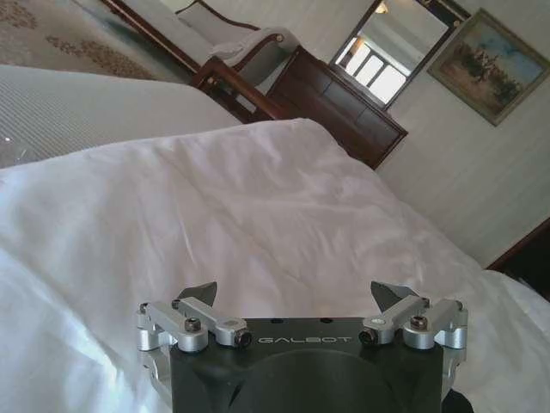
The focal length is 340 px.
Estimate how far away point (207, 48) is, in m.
2.79
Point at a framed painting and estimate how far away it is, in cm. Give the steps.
Location: (490, 68)
Endpoints: (453, 38), (525, 96)
Apparent size = √((525 − 453)² + (96 − 38)²) = 92 px
Physical size ≈ 80.8 cm
Depth = focal length × physical size / apparent size = 340 × 80.8 / 92 = 298.6 cm
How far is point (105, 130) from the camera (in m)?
0.73
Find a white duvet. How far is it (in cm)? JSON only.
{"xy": [260, 208], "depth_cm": 44.3}
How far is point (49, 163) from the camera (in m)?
0.25
